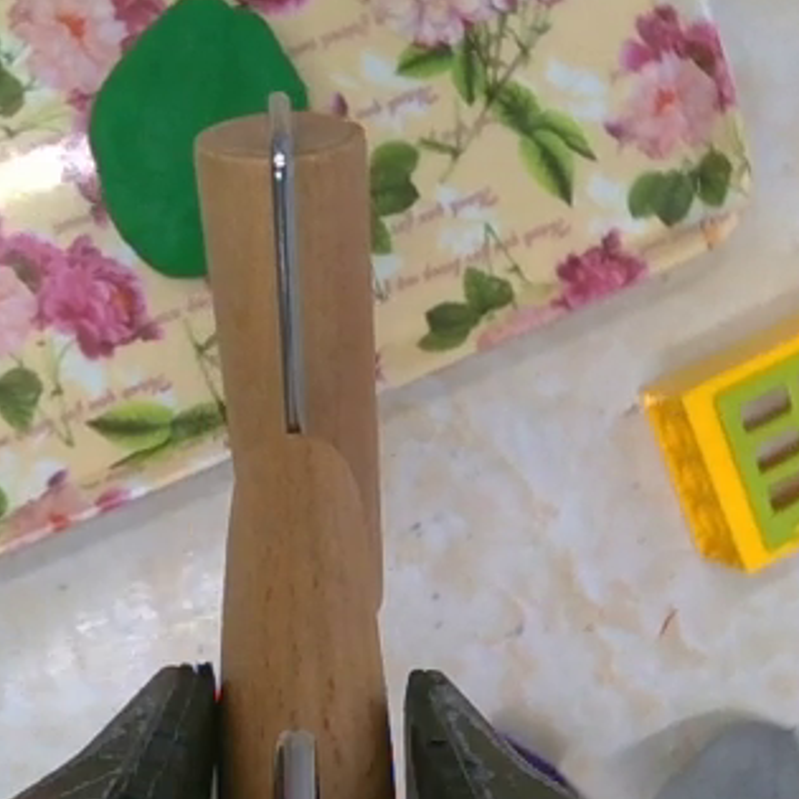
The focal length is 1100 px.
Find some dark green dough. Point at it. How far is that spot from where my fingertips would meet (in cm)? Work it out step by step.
Where the fingertips would meet: at (306, 697), depth ≈ 14.9 cm
Dark green dough: at (204, 67), depth ≈ 31.3 cm
Ahead = object depth - fingertip depth = 31.3 - 14.9 = 16.4 cm
Right of the fingertips ≈ -3.4 cm
Down from the fingertips ≈ -15.7 cm
Straight-line distance = √(ahead² + right² + down²) = √(16.4² + (-3.4)² + (-15.7)²) = 23.0 cm
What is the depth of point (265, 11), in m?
0.320
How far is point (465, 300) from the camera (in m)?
0.350
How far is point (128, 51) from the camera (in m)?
0.311
